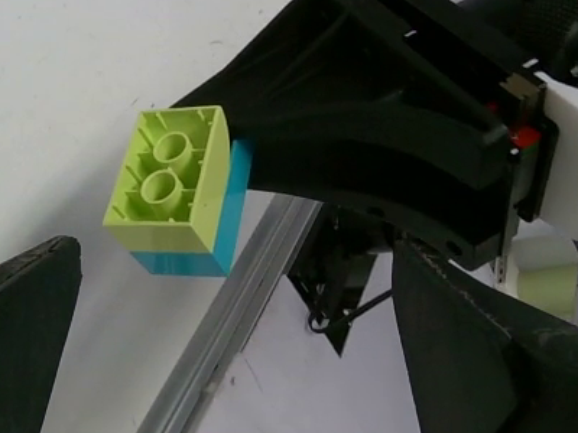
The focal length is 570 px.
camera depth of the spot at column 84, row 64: 37.6 cm.
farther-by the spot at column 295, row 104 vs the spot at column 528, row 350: 12.0 cm.
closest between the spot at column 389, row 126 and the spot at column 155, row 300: The spot at column 389, row 126.
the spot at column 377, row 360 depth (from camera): 64.3 cm.
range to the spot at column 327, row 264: 57.6 cm.
